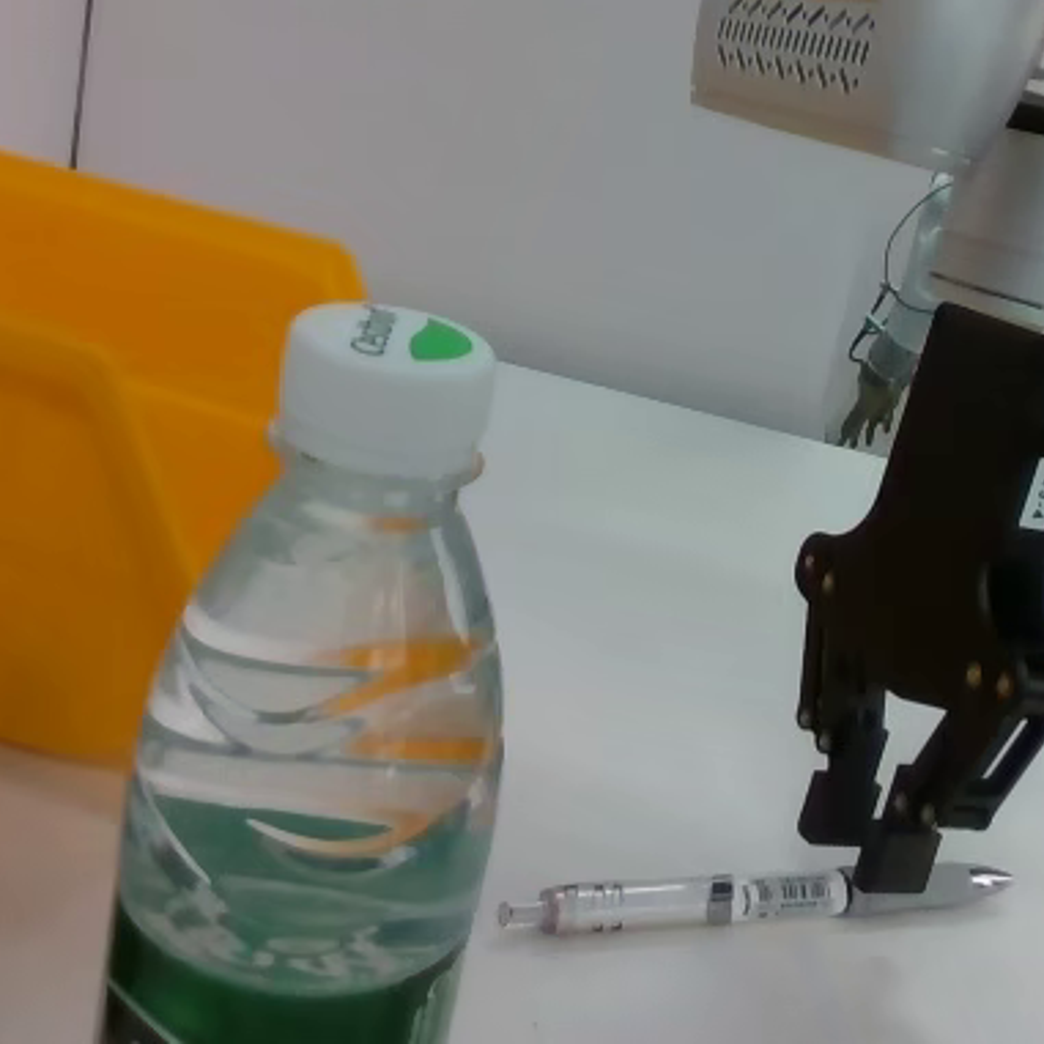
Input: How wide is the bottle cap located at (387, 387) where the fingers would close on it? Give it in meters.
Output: 0.030 meters.
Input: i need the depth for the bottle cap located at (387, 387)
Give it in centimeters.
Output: 23.4 centimeters.
